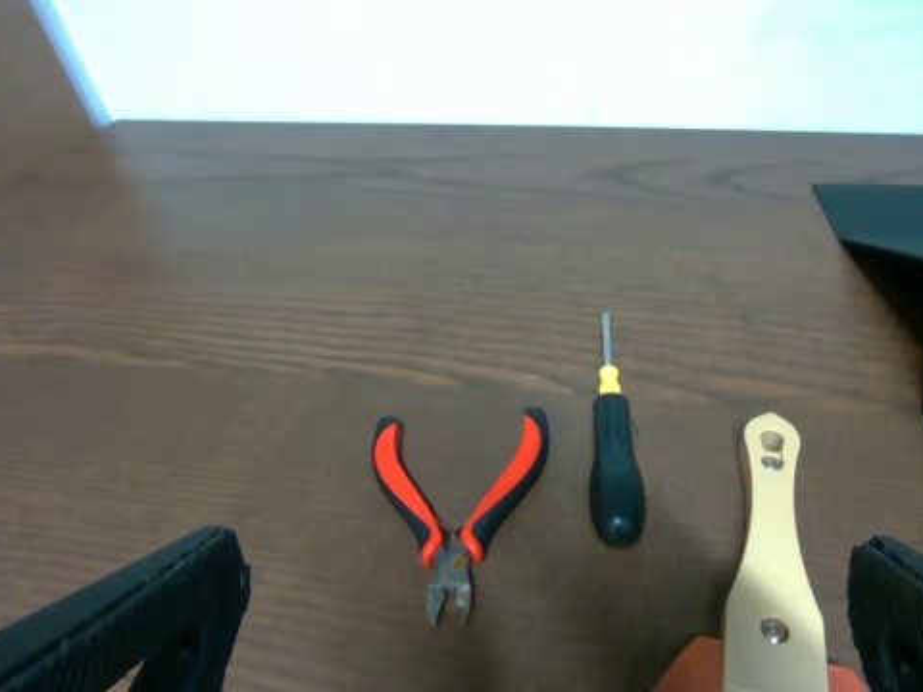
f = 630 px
Is the red-and-black tool handle at pixel (395, 479) sitting left or right of the fingertips?
[a] right [b] left
Answer: [b] left
Is the pliers sitting left or right of the fingertips?
[a] left [b] right
Answer: [a] left
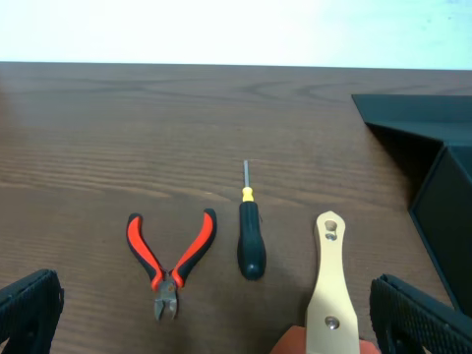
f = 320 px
Is the red-and-black tool handle at pixel (203, 241) sitting left or right of the fingertips?
[a] left [b] right
Answer: [a] left
Is the pliers sitting left or right of the fingertips?
[a] right [b] left
Answer: [b] left
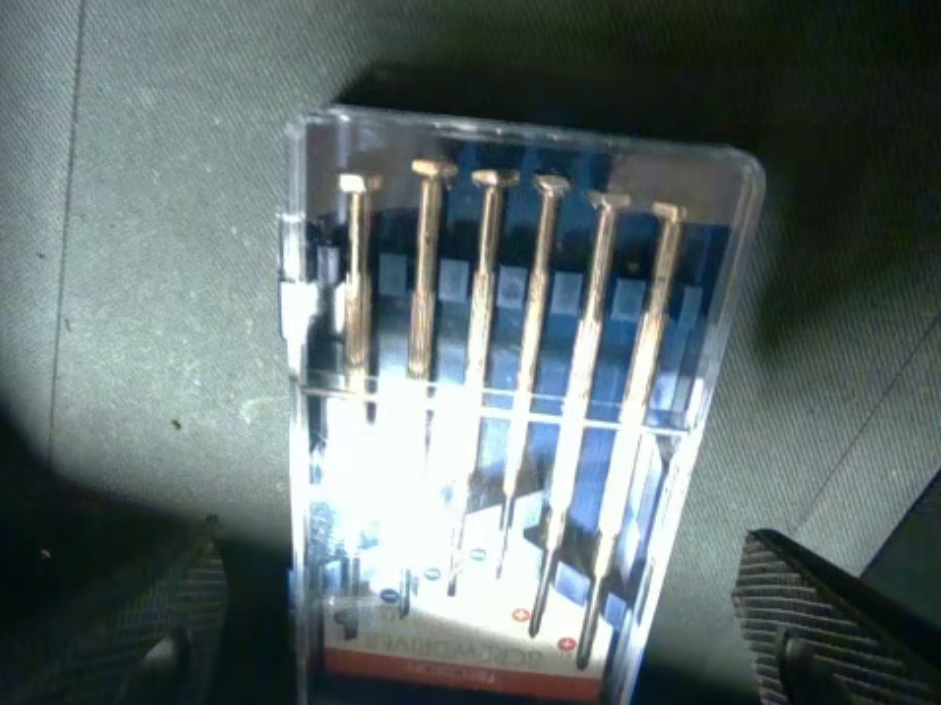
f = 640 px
Is the screwdriver at pixel (672, 213) sitting left or right of the fingertips?
[a] left [b] right
Answer: [b] right
